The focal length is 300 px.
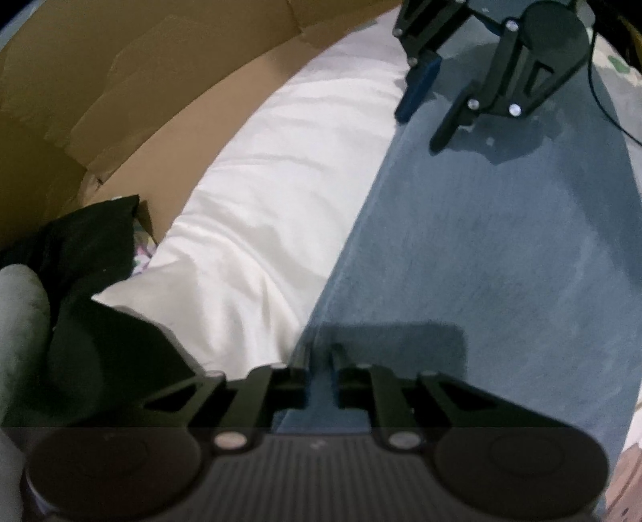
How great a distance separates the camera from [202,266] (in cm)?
19.1

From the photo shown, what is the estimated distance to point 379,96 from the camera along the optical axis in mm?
235

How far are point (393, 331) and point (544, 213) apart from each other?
0.145 m

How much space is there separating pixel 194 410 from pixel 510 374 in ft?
0.585

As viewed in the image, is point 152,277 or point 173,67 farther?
point 173,67

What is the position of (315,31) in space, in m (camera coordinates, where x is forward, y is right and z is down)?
(0.276, -0.008, -0.298)

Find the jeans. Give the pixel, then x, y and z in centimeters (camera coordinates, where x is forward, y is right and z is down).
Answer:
(502, 260), at (17.0, 11.8, -1.0)

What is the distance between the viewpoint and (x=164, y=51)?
202 mm

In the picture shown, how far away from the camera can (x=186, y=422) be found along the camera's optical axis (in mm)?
61

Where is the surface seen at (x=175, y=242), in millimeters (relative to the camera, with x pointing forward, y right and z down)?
(203, -110, -25)

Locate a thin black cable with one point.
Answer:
(598,102)

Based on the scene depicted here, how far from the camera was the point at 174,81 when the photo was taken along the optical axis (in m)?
0.239

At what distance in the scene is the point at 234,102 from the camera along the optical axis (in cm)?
27.2

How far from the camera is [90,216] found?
231 mm

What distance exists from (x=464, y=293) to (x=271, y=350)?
0.406 ft

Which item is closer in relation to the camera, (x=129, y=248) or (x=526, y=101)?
(x=526, y=101)

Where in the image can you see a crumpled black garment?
[93,282]

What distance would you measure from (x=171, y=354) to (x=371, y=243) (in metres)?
0.135

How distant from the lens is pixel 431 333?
167 mm

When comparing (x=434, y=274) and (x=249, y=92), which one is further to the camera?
(x=249, y=92)

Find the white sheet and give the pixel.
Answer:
[281,192]
